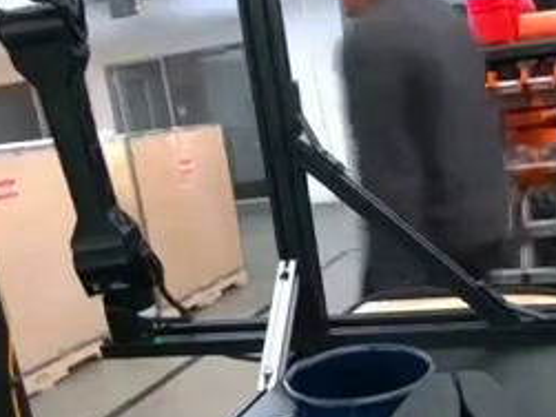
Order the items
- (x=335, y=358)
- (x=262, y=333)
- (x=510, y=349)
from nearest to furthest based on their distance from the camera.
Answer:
1. (x=335, y=358)
2. (x=510, y=349)
3. (x=262, y=333)

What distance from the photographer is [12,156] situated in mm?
3258

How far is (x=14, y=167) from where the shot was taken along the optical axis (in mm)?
3244

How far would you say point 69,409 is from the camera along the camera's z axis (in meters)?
3.166

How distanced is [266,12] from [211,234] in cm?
311.8

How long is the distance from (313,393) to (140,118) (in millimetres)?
4685

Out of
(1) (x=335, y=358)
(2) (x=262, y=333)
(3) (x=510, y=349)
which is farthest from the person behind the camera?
(2) (x=262, y=333)

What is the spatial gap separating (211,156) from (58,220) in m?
0.861

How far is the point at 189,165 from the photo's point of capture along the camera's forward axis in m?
3.772

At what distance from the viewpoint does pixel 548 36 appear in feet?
6.500

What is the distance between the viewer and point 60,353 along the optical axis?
3.281 m

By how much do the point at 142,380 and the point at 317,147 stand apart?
2872mm

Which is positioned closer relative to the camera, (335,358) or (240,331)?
(335,358)

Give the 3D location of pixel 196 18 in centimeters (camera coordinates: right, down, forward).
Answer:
(-50.5, -121.2, 487.3)

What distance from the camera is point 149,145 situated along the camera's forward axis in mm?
3645

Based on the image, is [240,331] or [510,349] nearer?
[510,349]

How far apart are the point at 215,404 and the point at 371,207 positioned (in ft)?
7.793

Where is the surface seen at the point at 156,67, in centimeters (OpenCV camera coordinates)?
(-77.6, -91.1, 496.9)

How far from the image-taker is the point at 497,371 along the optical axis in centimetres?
63.2

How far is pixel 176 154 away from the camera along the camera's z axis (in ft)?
12.250

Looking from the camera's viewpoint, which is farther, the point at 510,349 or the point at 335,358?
the point at 510,349

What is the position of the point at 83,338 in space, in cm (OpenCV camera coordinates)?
(-88.6, 60.5, 341.0)

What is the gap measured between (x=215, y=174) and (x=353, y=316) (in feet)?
10.136
